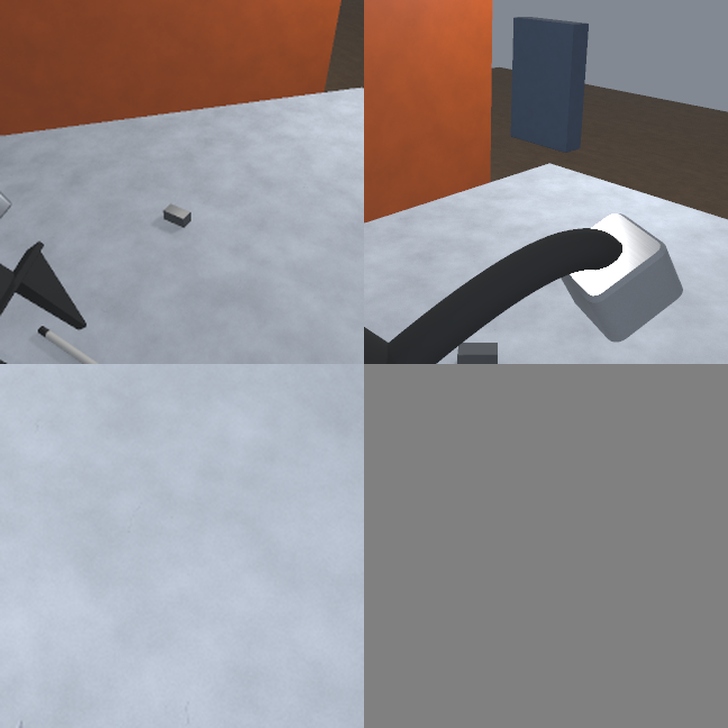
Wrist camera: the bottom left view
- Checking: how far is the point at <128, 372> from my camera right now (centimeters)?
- roughly 31.5 cm
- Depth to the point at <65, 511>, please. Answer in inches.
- roughly 10.5 in
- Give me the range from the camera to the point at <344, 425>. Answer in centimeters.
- roughly 31.6 cm
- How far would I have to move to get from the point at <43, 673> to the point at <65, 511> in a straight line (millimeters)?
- roughly 78 mm
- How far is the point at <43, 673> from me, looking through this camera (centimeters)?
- roughly 22.9 cm
